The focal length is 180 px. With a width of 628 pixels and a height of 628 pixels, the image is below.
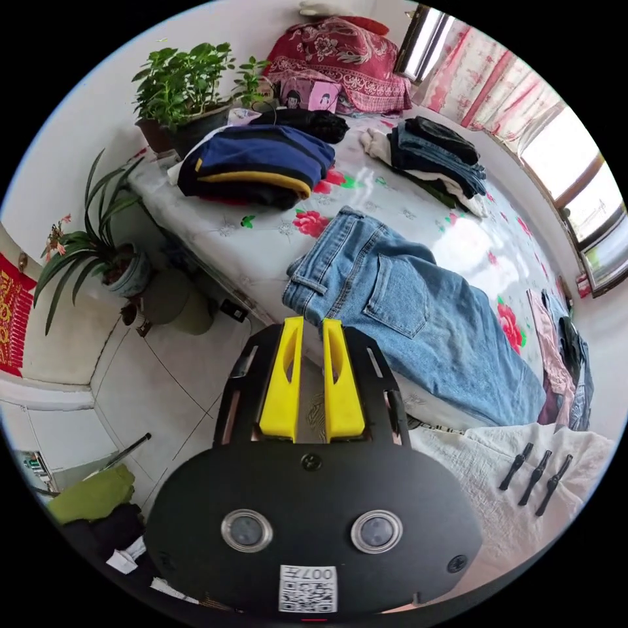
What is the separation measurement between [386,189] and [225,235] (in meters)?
0.526

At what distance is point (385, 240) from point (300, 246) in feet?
0.593

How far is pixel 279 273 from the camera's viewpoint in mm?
354

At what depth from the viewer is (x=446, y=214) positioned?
0.546 metres

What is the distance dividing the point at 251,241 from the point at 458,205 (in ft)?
2.808

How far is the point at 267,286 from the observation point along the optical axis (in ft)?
1.166

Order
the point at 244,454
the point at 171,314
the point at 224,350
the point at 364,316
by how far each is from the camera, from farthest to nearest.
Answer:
the point at 224,350 → the point at 171,314 → the point at 364,316 → the point at 244,454

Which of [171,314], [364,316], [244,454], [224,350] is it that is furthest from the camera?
[224,350]

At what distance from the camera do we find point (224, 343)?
3.882 feet

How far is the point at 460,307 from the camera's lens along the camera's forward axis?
385 millimetres

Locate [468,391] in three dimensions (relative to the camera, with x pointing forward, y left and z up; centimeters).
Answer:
(32.8, -35.7, -17.3)

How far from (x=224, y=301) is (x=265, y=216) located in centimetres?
93.8

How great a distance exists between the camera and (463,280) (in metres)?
0.386

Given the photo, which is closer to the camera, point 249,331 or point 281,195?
point 281,195

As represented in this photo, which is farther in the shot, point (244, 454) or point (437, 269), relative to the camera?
point (437, 269)

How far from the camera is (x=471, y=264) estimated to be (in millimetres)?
487

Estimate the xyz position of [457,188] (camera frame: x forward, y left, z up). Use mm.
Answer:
(503, -573, 535)

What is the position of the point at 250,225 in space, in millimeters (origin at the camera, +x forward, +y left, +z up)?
(374, 156, 214)

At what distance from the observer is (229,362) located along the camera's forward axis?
1.150 metres

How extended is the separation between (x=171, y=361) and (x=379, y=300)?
1453 mm

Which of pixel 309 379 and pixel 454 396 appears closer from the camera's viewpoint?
pixel 454 396

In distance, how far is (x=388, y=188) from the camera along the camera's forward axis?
0.512m
